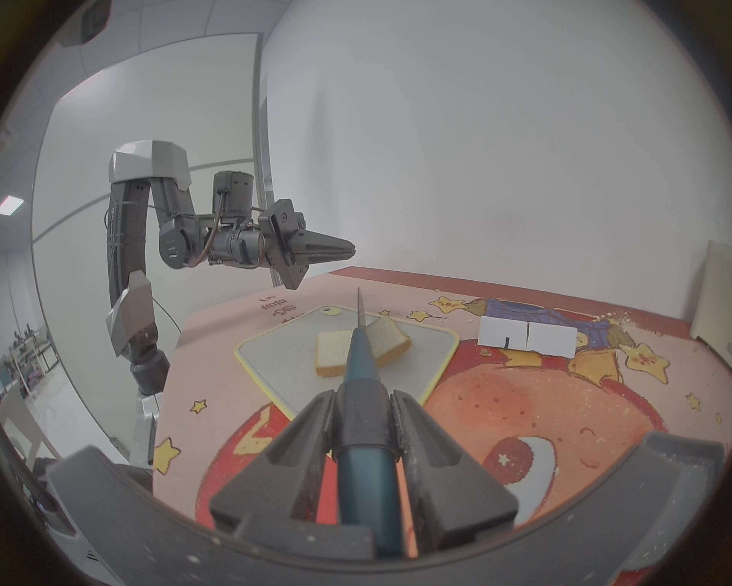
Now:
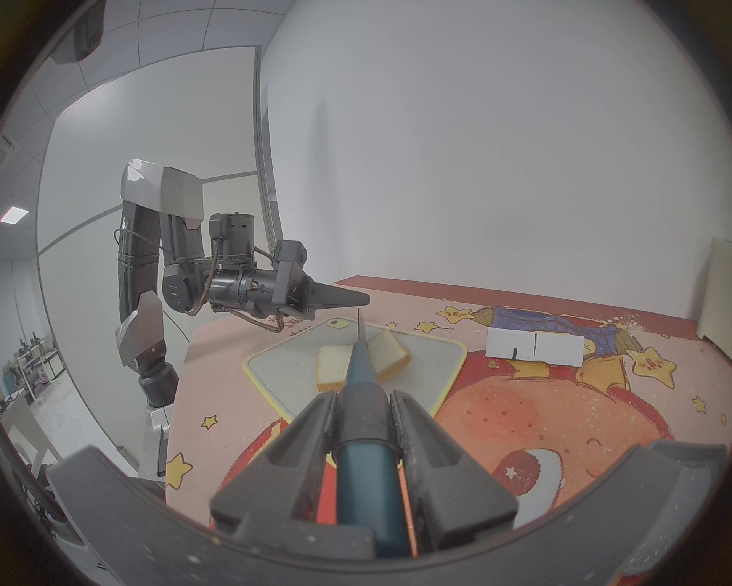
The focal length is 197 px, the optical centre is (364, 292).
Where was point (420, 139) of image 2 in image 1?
[419, 130]
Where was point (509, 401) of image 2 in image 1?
[501, 388]
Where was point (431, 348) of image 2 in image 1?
[424, 336]
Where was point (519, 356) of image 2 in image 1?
[512, 345]
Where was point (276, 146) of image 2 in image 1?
[274, 135]
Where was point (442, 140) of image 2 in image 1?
[440, 132]
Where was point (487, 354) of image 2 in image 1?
[480, 342]
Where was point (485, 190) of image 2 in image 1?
[481, 183]
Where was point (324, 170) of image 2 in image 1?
[321, 160]
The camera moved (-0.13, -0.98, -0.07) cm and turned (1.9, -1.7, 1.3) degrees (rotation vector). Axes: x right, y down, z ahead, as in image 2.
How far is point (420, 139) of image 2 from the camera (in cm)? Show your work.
In image 1: (419, 130)
Lens distortion: too large to triangulate
Depth ≈ 43.4 cm
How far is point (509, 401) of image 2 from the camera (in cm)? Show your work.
In image 1: (501, 388)
Lens distortion: too large to triangulate
Depth ≈ 13.9 cm
